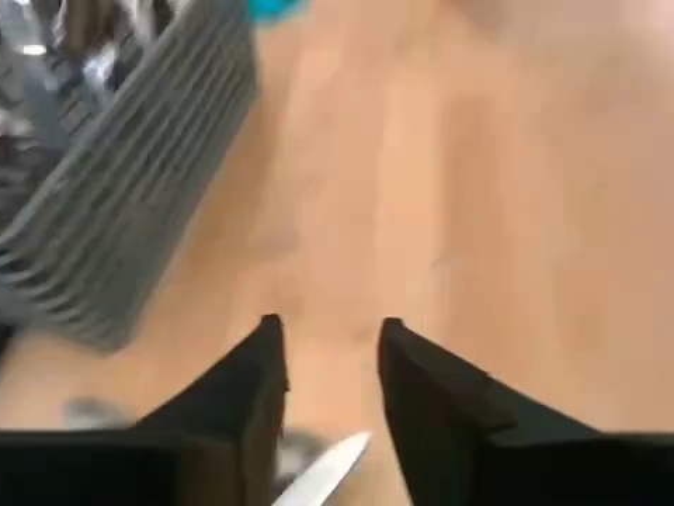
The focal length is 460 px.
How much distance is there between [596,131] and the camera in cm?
39.8

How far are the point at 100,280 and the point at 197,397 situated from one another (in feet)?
0.785

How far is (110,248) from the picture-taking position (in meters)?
0.271

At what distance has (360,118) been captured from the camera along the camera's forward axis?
0.422 m

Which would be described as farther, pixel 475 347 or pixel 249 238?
pixel 249 238

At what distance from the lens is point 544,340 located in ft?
0.966

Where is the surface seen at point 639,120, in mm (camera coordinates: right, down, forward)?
(253, -112, 404)

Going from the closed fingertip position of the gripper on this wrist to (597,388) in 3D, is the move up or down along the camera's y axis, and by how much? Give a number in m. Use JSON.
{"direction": "down", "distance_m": 0.059}

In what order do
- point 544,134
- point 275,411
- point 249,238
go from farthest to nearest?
point 544,134 → point 249,238 → point 275,411

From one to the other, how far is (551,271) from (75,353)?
333 millimetres

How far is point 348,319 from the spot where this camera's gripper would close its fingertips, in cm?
19.9

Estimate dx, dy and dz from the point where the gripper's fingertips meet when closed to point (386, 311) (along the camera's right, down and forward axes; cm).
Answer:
(3.2, 1.9, 20.0)

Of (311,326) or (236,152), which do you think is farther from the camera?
(236,152)

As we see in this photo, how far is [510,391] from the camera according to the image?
0.231 feet

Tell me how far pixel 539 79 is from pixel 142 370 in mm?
424

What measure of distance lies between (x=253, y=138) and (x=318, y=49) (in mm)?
146

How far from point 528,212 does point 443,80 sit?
6.71 inches

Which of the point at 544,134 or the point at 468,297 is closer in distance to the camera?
the point at 468,297

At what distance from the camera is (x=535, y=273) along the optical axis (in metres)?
0.323

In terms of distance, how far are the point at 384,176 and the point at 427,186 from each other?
3.6 cm

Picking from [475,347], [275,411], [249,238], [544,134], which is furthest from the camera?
[544,134]

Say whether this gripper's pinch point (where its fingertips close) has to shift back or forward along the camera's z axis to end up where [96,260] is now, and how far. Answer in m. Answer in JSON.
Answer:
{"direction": "forward", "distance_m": 0.149}

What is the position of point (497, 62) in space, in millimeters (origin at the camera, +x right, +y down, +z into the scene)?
(156, -186, 459)

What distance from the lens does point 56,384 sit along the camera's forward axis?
0.286 meters

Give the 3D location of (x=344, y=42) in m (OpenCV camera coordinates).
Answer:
(0.007, -0.226, 0.493)

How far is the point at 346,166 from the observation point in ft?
1.276

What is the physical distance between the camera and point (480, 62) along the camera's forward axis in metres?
0.461
